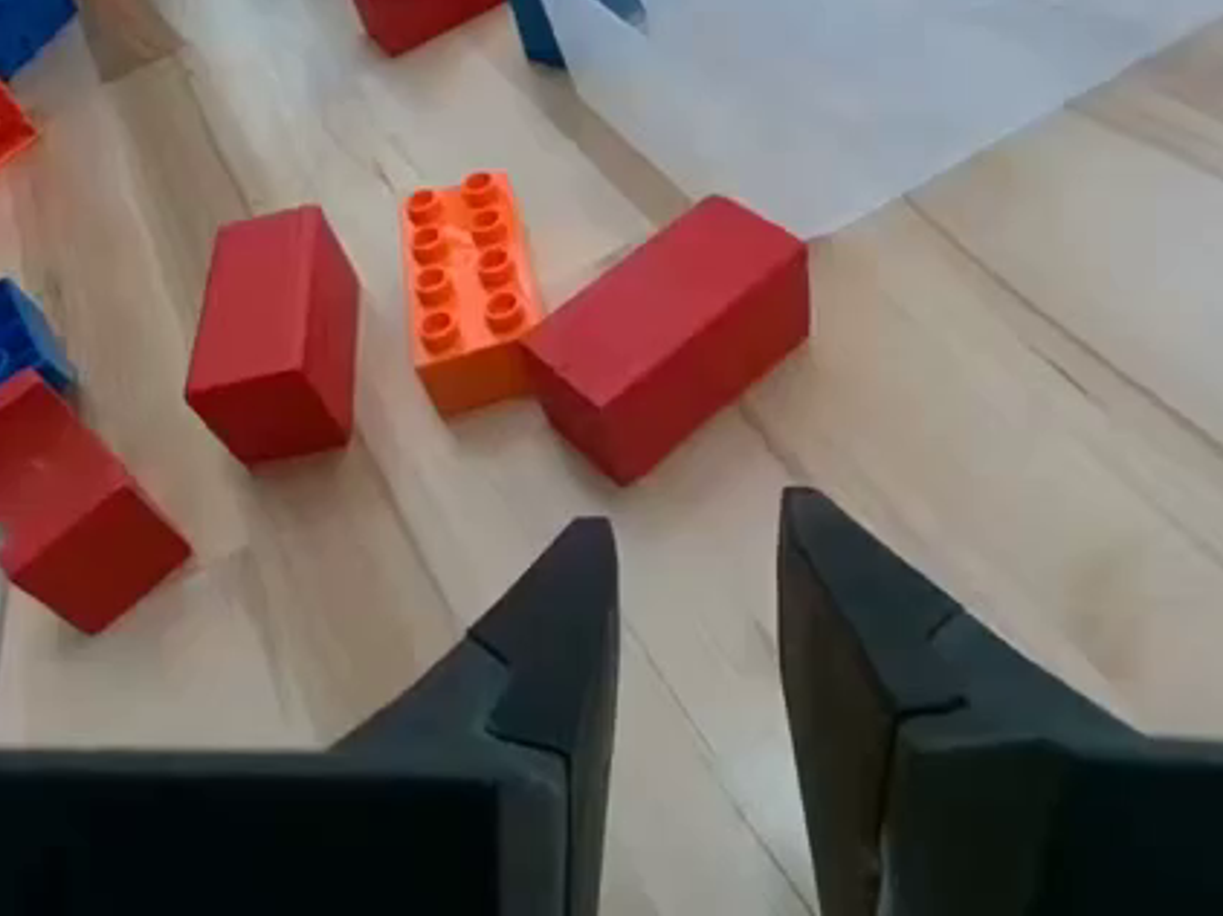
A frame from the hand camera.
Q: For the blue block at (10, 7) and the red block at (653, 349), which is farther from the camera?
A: blue block
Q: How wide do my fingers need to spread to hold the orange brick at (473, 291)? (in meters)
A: 0.031
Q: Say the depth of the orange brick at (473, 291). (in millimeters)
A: 232
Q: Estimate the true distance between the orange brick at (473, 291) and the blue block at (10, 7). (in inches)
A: 12.5
